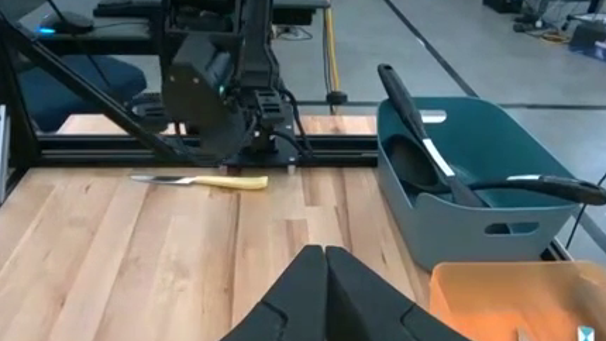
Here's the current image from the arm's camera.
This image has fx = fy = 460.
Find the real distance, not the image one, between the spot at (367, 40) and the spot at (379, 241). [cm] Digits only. 377.0
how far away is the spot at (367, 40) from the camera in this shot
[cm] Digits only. 412.3
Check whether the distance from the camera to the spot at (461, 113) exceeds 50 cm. Yes
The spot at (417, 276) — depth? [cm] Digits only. 54.6
